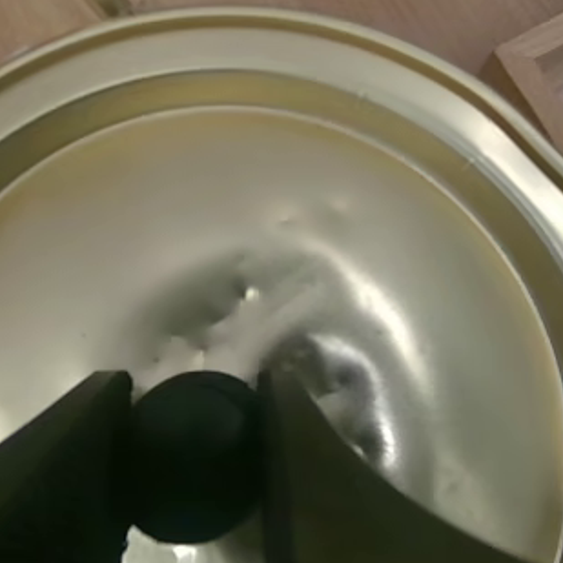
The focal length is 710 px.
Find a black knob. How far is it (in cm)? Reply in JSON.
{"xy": [199, 461], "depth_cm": 11.2}
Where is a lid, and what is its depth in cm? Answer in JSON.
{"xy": [441, 263], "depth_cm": 13.7}
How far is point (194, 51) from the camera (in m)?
0.142
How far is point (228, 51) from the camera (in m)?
0.142
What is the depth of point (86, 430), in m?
0.100
